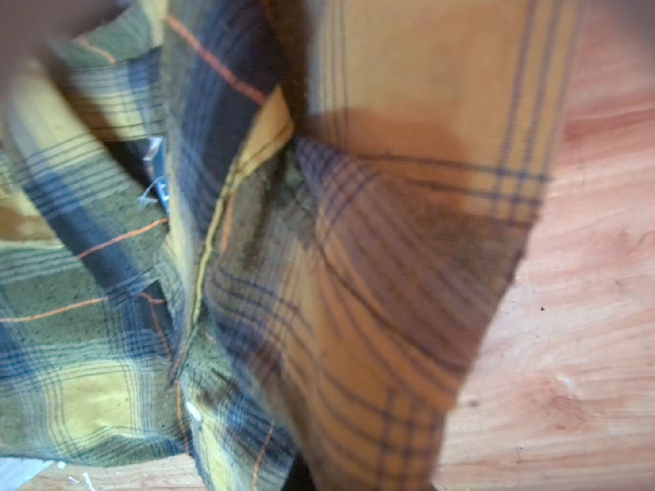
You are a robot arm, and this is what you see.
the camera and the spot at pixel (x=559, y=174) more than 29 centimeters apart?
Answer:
no
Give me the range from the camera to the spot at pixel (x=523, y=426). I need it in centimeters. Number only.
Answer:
18.0
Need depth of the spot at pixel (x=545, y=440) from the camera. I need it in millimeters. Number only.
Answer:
180
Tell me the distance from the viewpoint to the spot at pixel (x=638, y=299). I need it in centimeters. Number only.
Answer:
14.3
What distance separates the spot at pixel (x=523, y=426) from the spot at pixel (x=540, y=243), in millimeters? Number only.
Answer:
113
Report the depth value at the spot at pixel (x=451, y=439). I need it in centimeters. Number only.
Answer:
19.5
